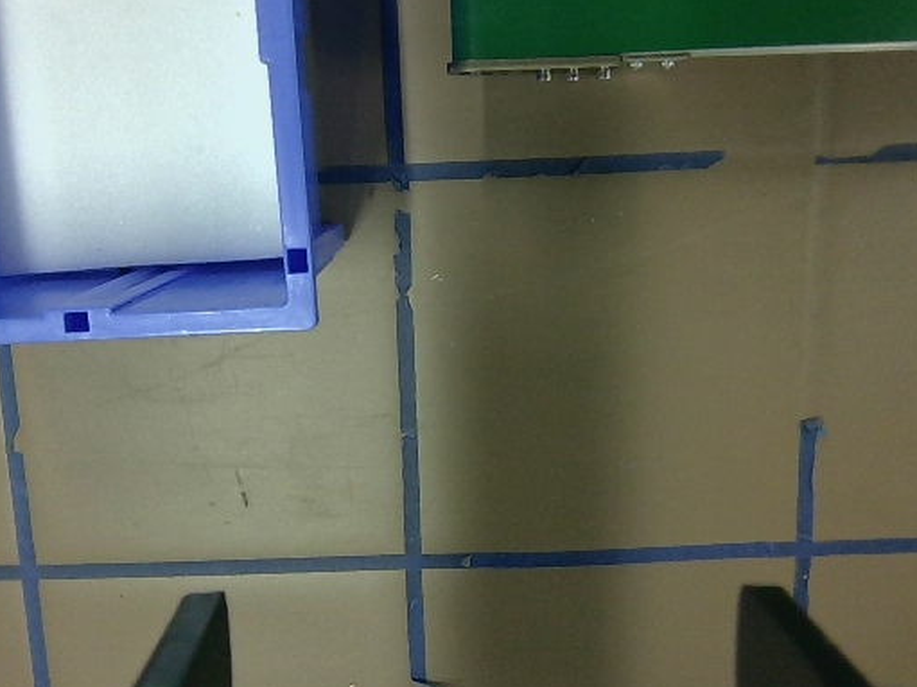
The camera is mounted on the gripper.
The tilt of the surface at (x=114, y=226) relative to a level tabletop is 1 deg.
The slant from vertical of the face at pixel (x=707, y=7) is 89 deg.
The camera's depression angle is 78 deg.
